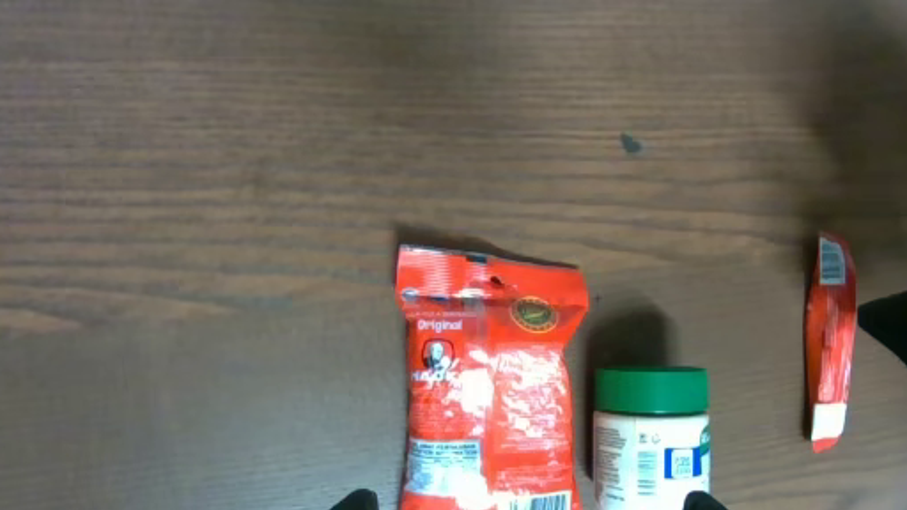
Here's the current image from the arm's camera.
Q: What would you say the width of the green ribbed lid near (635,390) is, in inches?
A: 1.0 inches
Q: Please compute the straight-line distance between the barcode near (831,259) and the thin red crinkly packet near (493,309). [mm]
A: 250 millimeters
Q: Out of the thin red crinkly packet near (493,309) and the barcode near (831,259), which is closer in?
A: the thin red crinkly packet
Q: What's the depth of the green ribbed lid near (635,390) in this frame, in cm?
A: 31.7 centimeters
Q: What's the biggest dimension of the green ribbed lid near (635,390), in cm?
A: 6.2 centimeters
